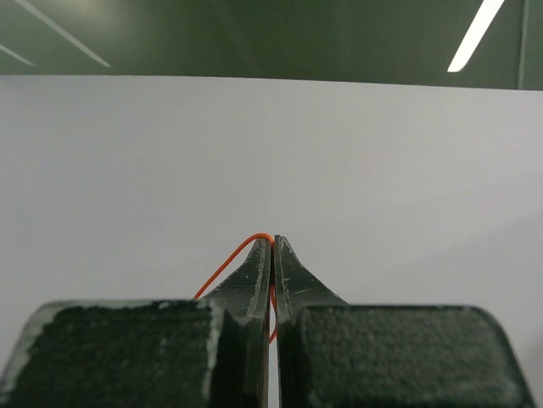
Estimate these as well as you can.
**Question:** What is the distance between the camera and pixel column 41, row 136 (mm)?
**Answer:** 574 millimetres

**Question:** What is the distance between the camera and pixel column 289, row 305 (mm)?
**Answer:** 75 millimetres

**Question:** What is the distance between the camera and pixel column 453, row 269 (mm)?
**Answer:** 395 millimetres

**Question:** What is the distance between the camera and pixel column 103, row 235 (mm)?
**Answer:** 519 millimetres

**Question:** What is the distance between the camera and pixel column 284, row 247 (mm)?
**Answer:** 129 millimetres

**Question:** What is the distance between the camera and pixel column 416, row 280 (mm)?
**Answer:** 403 millimetres

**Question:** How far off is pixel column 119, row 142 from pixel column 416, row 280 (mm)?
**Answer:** 486 millimetres

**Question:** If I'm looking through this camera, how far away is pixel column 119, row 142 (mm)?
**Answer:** 542 millimetres

